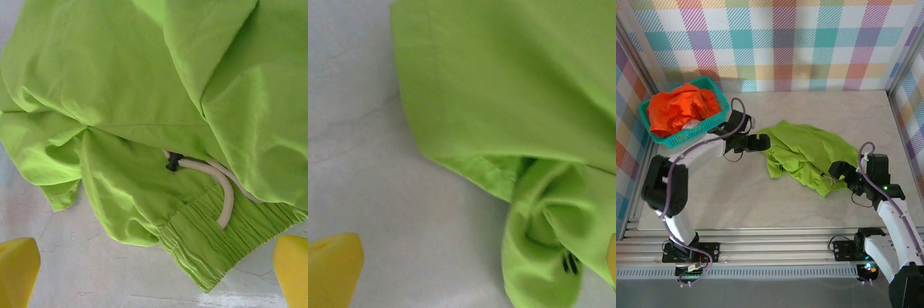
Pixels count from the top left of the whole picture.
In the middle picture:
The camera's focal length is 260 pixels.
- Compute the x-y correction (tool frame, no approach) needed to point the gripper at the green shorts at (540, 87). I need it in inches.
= right by 1.3, up by 1.4
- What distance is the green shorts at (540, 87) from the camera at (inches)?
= 6.1
